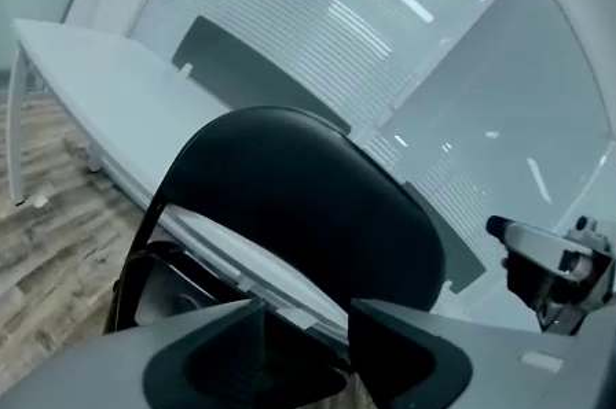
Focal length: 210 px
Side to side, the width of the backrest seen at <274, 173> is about 175 millimeters.
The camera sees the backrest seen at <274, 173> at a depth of 239 millimeters.
